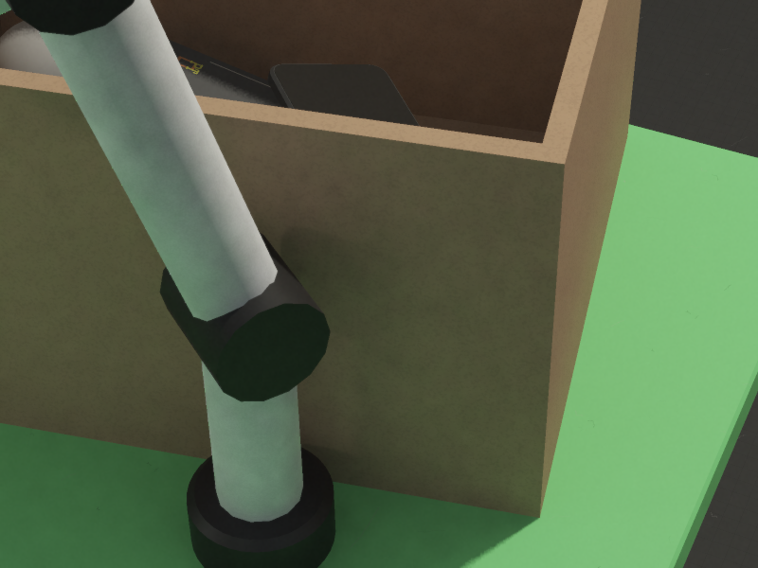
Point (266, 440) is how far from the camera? 813 millimeters
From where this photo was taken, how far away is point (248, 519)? 848 millimeters
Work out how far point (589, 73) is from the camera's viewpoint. 791 millimeters
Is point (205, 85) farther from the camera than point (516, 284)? yep
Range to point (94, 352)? 889 millimeters
